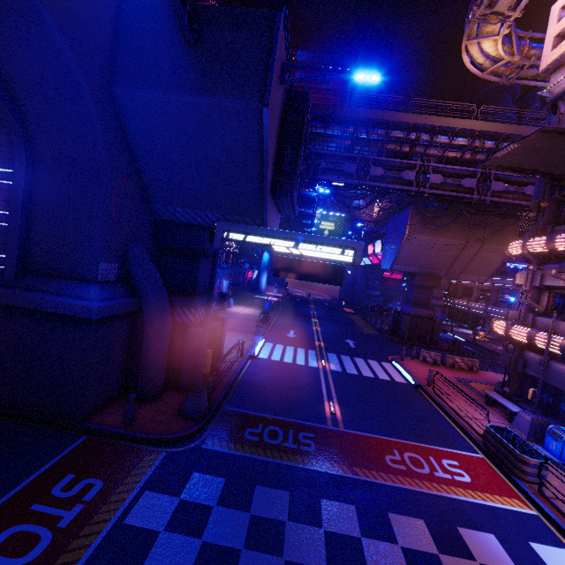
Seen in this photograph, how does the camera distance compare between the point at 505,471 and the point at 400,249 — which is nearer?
the point at 505,471

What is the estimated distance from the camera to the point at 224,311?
3172 centimetres

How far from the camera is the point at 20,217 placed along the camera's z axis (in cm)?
923

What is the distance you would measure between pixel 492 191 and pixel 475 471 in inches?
899

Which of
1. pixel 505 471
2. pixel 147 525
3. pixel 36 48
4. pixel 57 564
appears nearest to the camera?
pixel 57 564

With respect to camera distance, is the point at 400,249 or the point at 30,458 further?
the point at 400,249

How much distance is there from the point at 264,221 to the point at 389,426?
1030 cm

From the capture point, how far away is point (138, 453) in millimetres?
8484

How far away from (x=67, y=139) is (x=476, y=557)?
16.1 metres

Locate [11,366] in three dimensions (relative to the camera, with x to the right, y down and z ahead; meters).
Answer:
(-8.94, 2.79, 9.34)

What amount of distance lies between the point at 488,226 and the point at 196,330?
84.2ft

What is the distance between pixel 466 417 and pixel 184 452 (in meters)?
13.2

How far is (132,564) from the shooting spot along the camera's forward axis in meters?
5.53

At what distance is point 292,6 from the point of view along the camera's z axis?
223 feet

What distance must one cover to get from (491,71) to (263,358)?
28.4 m

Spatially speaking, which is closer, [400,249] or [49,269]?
[49,269]

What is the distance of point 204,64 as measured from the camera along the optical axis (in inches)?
335

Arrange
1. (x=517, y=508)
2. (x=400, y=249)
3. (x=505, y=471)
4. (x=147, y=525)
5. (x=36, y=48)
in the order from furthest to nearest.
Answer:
(x=400, y=249)
(x=505, y=471)
(x=517, y=508)
(x=36, y=48)
(x=147, y=525)

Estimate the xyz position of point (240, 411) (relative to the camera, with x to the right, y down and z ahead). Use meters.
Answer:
(-1.73, 5.33, 11.65)

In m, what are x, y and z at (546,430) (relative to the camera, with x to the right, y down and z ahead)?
(10.97, 6.15, 11.76)

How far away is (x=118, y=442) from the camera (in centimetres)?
880

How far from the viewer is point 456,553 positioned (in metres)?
6.80

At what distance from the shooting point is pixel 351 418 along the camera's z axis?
12.4 m
